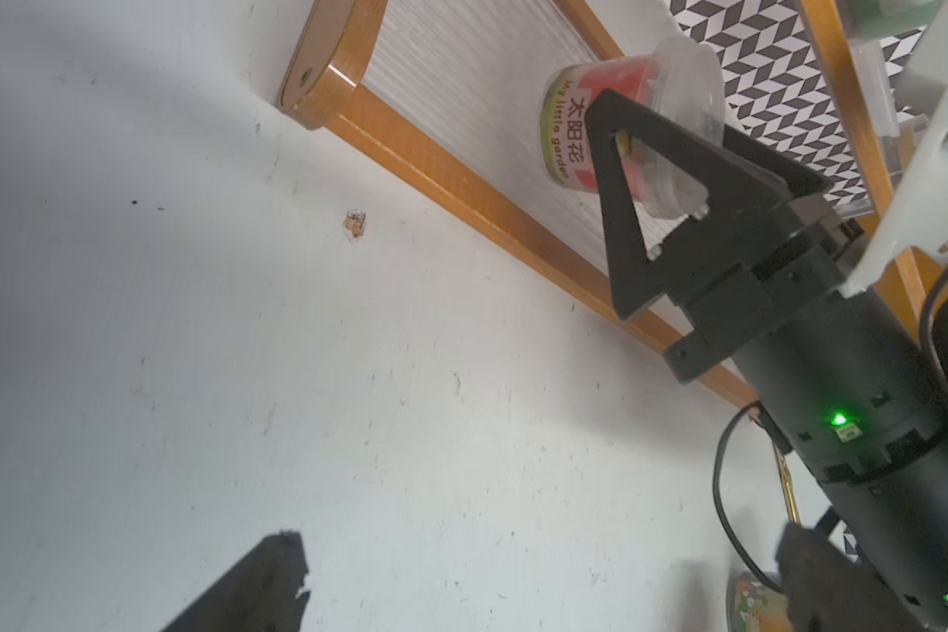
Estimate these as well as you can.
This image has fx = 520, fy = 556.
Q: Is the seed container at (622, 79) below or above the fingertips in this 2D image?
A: above
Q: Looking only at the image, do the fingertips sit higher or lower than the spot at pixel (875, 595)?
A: higher
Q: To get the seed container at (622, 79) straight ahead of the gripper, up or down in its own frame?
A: up
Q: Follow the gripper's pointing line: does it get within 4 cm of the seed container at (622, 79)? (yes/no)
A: no
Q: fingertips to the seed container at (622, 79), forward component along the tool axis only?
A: 16.4 cm
